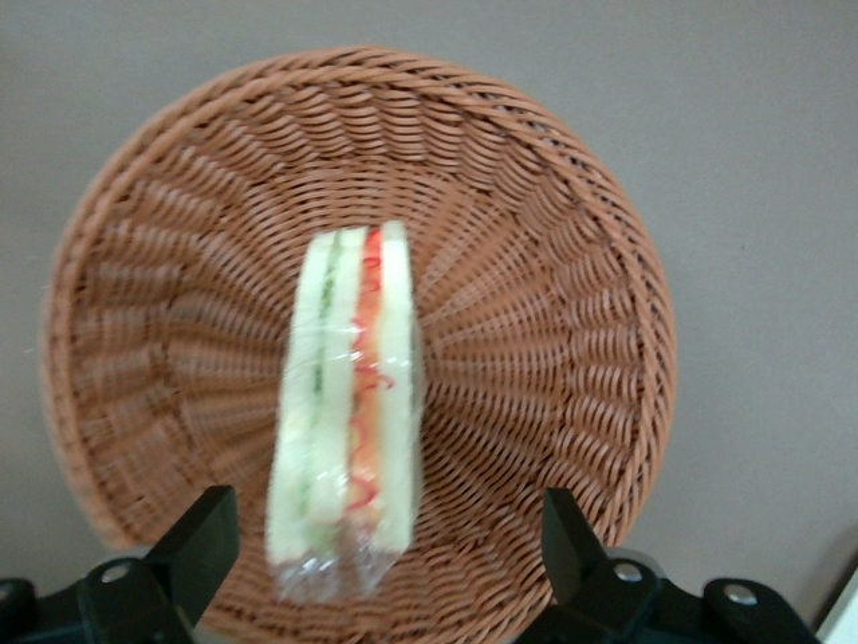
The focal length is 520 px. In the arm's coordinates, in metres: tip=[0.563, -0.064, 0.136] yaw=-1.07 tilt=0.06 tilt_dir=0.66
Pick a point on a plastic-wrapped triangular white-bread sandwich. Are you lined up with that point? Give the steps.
Plastic-wrapped triangular white-bread sandwich: pixel (346, 409)
Where the gripper would land: (397, 474)
Gap right in the picture: about -0.019 m
Gap up in the picture: about 0.020 m
Picture right, in the arm's axes = (cos(yaw), sin(yaw)) = (cos(-1.07), sin(-1.07)) = (0.480, -0.877)
Picture up, in the arm's axes = (-sin(yaw), cos(yaw)) = (0.877, 0.480)
Move = gap right * picture right + gap up * picture up = -0.019 * (0.480, -0.877) + 0.020 * (0.877, 0.480) = (0.008, 0.026) m
New position = tip + move = (0.563, -0.064) + (0.008, 0.026) = (0.571, -0.038) m
Length of the move = sqrt(0.008^2 + 0.026^2) = 0.027 m
Lined up (within 0.02 m)? 0.027 >= 0.02, so no
